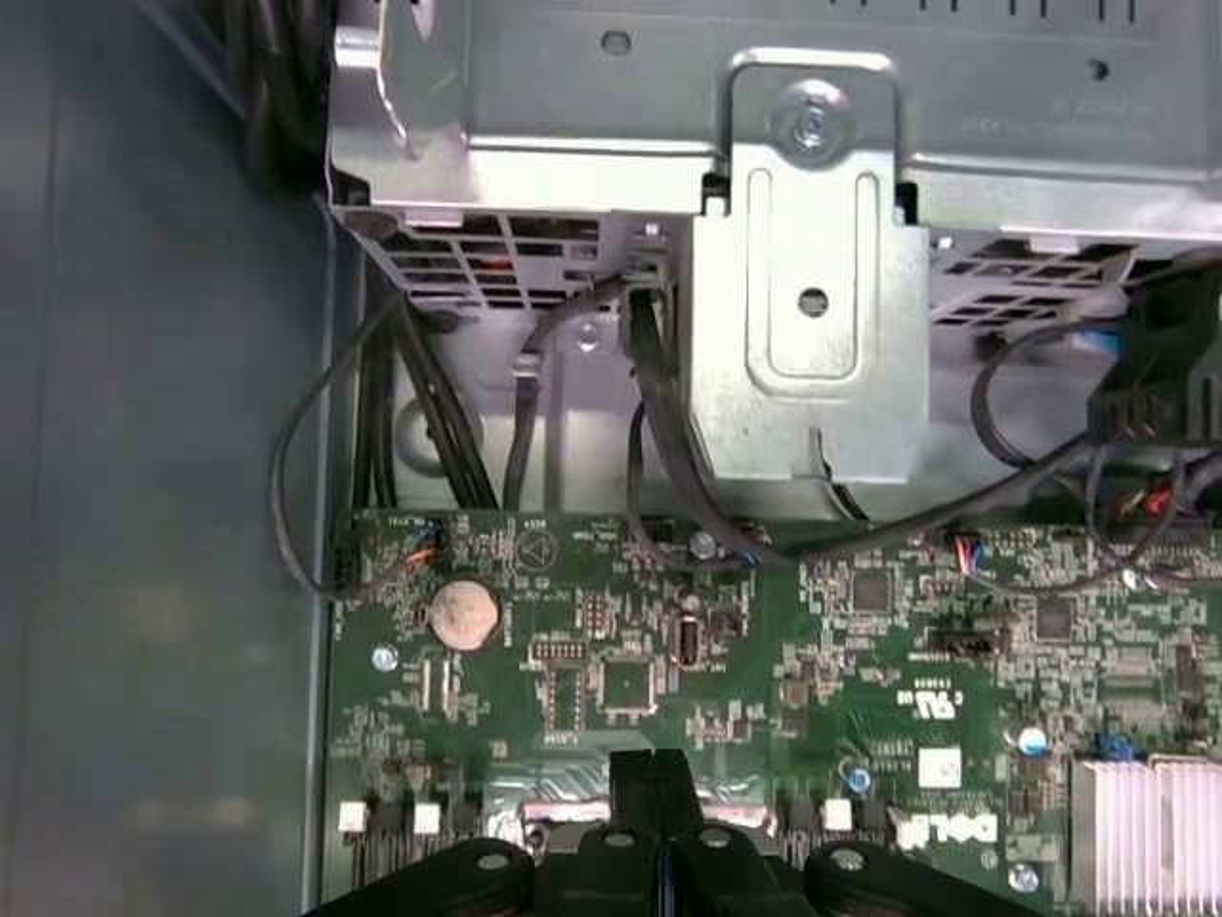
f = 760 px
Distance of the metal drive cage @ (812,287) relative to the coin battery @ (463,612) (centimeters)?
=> 13.3 cm
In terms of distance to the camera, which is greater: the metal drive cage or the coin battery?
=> the coin battery
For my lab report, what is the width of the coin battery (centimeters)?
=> 2.0 cm
